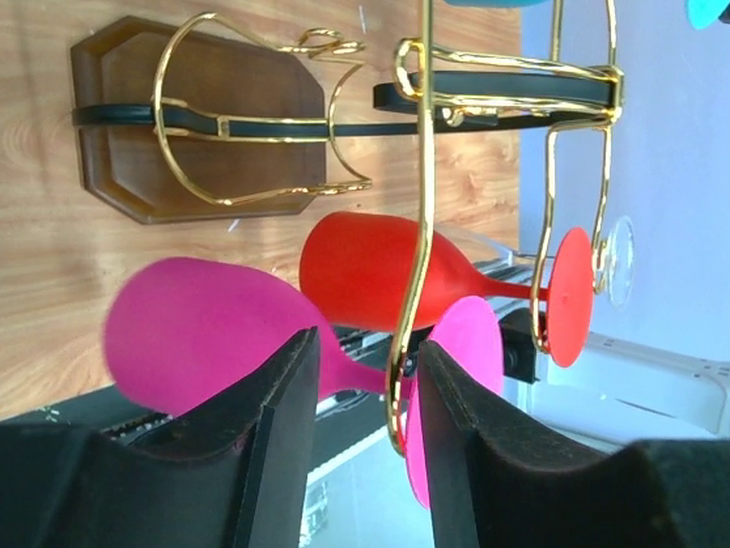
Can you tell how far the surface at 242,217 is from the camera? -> The camera is 43.0 cm from the surface at 242,217.
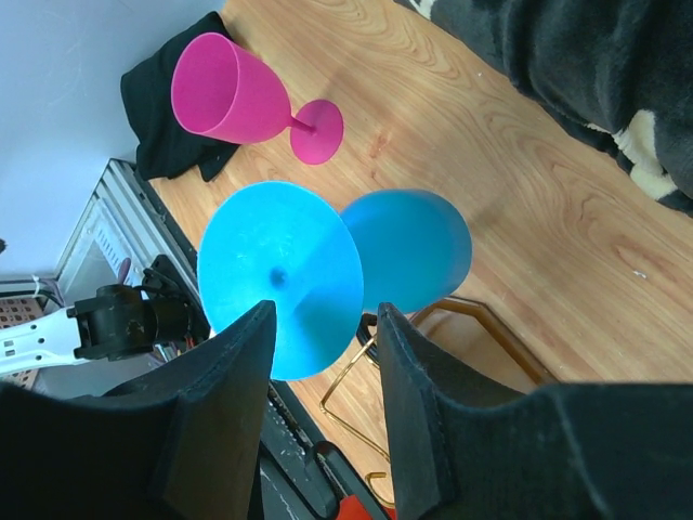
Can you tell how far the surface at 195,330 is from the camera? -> The camera is 58.7 cm from the surface at 195,330.
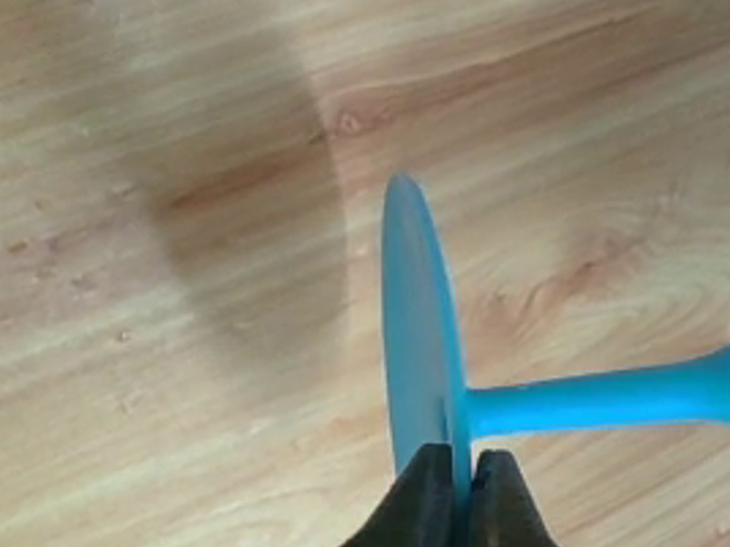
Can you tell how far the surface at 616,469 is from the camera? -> The camera is 27.4 cm from the surface at 616,469.
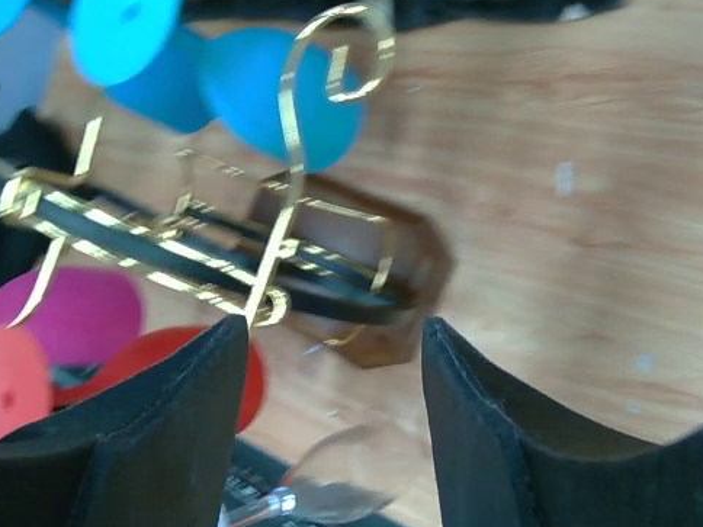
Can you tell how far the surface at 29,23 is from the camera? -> The camera is 80.0 cm from the surface at 29,23.
